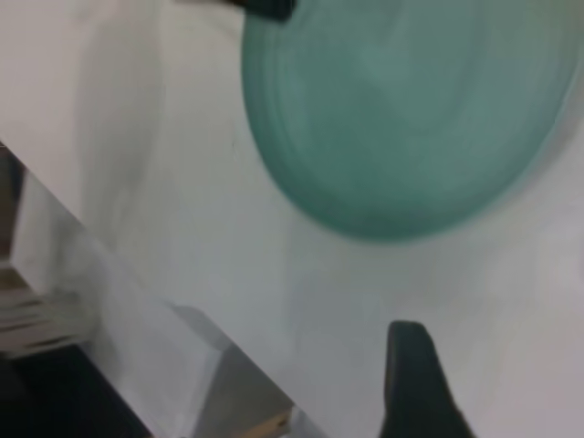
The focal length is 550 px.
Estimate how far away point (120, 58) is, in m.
0.49
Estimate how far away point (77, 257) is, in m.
1.22
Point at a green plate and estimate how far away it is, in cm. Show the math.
Position in the image: (398, 113)
Opposite edges: (249, 119), (555, 119)
Size in the image = 555 - 249 = 306 px
Actual size ≈ 18.8 cm
Distance from the camera = focal length × actual size / size in the image = 550 × 18.8 / 306 = 33.8 cm
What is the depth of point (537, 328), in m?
0.28
